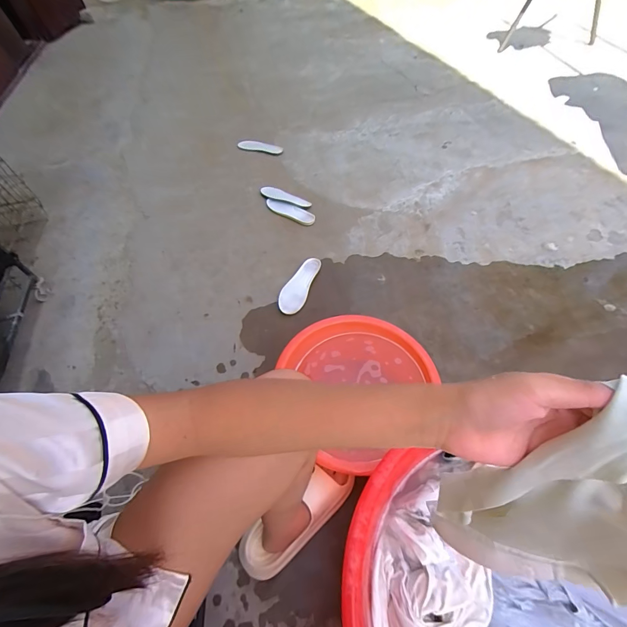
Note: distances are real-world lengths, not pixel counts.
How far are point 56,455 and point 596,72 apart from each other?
9.837 feet

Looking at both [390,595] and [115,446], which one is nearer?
[115,446]

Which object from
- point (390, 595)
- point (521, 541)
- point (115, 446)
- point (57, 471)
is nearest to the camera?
point (57, 471)

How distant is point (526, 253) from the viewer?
1.123m

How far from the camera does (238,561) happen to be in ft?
2.128

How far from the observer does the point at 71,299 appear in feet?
3.724

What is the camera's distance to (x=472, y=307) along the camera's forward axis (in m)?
0.996

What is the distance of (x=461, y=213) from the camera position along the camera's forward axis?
4.114 ft

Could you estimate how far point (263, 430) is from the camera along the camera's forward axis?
11.08 inches

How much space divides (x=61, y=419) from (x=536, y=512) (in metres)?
0.362

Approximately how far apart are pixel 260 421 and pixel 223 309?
2.590 feet

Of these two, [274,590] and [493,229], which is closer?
[274,590]

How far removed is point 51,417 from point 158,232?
1212mm

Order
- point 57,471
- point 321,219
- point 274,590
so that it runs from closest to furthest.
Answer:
point 57,471, point 274,590, point 321,219

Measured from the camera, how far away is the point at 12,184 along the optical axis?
1.404 metres

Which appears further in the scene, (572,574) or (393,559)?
(393,559)

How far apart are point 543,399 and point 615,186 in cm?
162.2

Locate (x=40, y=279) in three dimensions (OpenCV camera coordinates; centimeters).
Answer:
(-90.8, -11.4, 111.5)

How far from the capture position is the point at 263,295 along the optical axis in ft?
3.463

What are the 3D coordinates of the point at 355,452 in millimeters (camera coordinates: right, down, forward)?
(88, 288, 693)

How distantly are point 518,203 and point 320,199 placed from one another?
2.501 ft

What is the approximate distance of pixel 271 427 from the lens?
0.280 m

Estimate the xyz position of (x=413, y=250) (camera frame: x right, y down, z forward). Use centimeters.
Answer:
(34.3, -21.7, 114.9)
